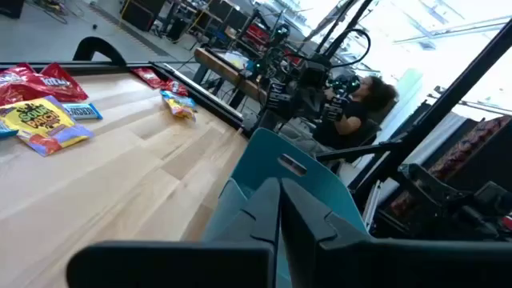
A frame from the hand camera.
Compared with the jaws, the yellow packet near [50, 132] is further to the left in the image.
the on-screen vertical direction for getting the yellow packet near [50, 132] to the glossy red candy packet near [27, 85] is up
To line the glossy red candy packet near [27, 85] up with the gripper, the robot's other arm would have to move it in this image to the right.
